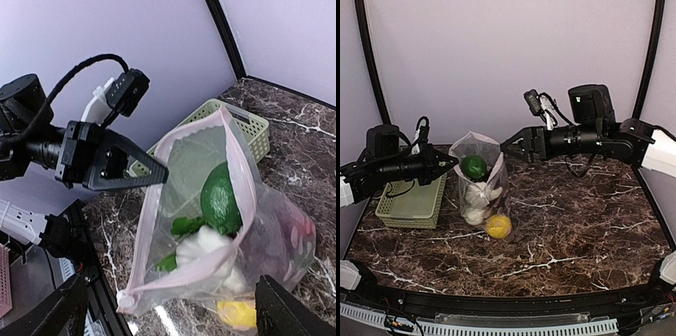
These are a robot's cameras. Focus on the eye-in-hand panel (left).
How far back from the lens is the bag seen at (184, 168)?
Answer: The depth is 26 cm.
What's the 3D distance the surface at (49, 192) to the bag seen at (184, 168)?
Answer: Roughly 60 cm.
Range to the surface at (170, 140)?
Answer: Estimated at 24 cm.
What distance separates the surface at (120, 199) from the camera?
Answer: The surface at (120, 199) sits about 66 cm away.
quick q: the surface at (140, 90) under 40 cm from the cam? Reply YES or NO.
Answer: YES
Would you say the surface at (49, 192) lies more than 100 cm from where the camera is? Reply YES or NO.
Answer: NO
